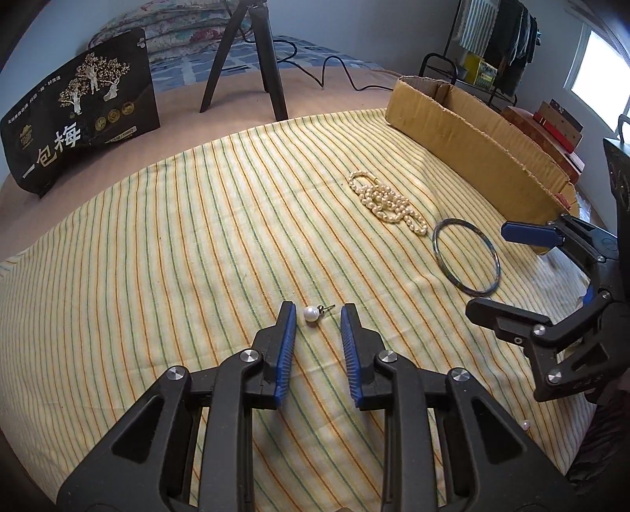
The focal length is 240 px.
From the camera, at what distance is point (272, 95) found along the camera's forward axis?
23.6cm

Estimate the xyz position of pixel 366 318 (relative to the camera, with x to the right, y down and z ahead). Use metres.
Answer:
(0.028, 0.037, 0.126)

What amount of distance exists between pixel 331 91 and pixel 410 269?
321 millimetres

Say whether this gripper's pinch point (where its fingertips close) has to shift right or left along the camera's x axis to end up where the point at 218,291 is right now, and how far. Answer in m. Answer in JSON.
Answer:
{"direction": "left", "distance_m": 0.053}

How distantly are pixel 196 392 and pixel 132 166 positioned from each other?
23.3cm

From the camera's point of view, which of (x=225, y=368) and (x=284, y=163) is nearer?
(x=225, y=368)

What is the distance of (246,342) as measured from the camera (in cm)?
11.1

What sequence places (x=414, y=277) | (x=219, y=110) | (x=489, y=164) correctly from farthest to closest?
1. (x=219, y=110)
2. (x=489, y=164)
3. (x=414, y=277)

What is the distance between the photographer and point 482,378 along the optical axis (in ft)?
0.352

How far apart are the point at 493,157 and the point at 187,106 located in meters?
0.385

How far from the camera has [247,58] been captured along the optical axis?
1.701 feet

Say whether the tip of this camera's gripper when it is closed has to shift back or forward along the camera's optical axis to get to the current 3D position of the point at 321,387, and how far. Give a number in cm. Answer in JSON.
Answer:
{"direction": "back", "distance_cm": 2.8}

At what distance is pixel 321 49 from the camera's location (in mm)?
697

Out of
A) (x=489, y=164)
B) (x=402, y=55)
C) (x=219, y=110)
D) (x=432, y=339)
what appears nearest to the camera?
(x=432, y=339)

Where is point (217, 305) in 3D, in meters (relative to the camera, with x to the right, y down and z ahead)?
(-0.052, 0.030, 0.120)

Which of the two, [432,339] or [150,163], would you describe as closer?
[432,339]

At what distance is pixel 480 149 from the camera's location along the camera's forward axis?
178 millimetres

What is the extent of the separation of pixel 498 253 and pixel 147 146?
368 mm

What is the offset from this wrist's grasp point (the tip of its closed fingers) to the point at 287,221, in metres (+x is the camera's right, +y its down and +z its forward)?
(-0.018, -0.053, 0.028)

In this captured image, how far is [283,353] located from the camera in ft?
0.269

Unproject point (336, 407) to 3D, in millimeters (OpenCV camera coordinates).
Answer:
(10, 75, 98)

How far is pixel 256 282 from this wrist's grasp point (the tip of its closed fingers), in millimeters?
36

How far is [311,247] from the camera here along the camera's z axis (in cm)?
14.8

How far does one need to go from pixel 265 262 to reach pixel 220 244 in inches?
1.22

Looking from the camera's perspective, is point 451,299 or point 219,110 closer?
point 451,299

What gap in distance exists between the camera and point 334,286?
13.5 centimetres

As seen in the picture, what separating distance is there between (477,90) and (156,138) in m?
2.977
